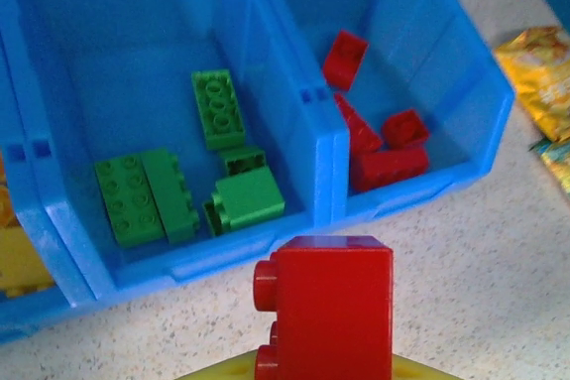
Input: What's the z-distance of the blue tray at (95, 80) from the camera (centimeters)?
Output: 31.8
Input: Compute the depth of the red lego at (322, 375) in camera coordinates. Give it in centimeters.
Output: 6.6
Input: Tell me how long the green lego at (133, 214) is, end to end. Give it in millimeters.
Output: 66
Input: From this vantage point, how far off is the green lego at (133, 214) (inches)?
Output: 10.6
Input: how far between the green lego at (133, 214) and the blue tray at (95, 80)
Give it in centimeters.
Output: 13.5
